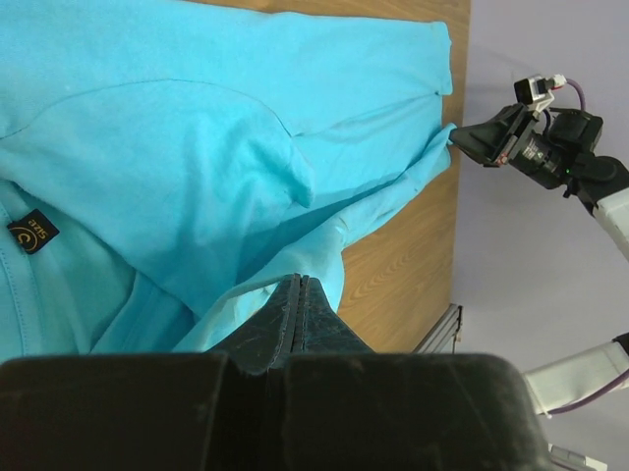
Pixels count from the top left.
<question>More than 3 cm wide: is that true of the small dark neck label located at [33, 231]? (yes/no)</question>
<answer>no</answer>
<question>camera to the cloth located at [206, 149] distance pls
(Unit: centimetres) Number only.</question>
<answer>24.8</answer>
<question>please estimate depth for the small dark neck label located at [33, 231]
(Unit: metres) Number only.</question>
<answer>0.172</answer>
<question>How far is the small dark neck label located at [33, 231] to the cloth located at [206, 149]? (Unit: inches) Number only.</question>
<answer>4.3</answer>
